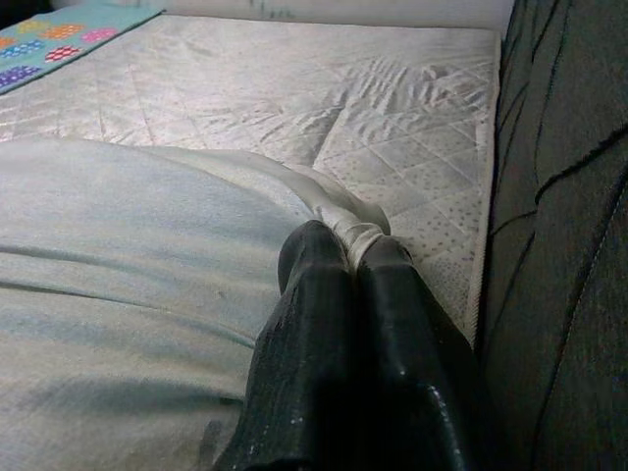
Query: Where along the depth axis is the spot at pixel (445, 130), counting from the camera?
Result: It's roughly 77.7 cm from the lens.
Query: Where along the depth axis is the spot at pixel (542, 211), counting from the camera?
Result: It's roughly 31.7 cm from the lens.
Query: Where along the depth axis is the spot at pixel (147, 110), counting from the camera?
Result: It's roughly 91.8 cm from the lens.
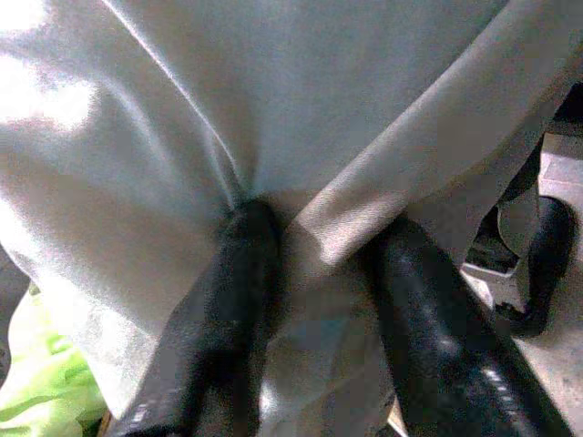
Query: Where along the depth axis is the spot at pixel (138, 140), counting from the camera?
Result: It's roughly 8.9 cm from the lens.
Query: Where along the depth axis is the spot at pixel (339, 368), counting from the camera?
Result: It's roughly 10.0 cm from the lens.
Query: Where along the depth axis is the spot at pixel (421, 64), counting from the camera?
Result: It's roughly 7.8 cm from the lens.
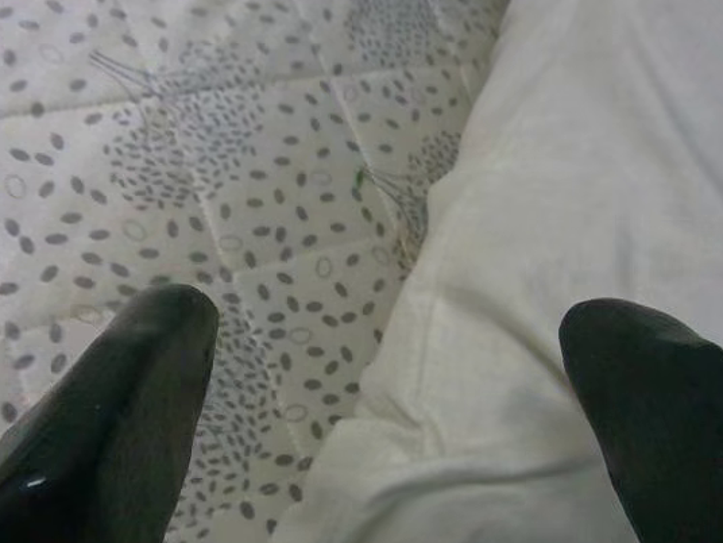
Query: Where along the depth axis is the spot at pixel (72, 111), counting from the camera?
Result: It's roughly 26.5 cm from the lens.
Query: Where along the depth axis is the spot at pixel (545, 31), counting from the camera?
Result: It's roughly 24.2 cm from the lens.
Query: Where along the depth axis is the spot at pixel (85, 378), counting from the camera?
Result: It's roughly 6.7 cm from the lens.
